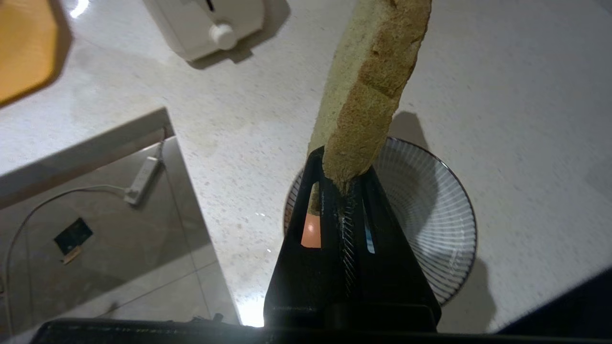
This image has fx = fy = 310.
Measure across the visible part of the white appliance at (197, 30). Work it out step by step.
Actual size ~ 12.4 cm
Edges: (160, 30), (257, 30)
Size in the image = 257 - 160 = 97 px
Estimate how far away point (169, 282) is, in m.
0.315
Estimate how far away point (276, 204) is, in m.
0.348
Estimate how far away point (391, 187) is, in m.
0.328
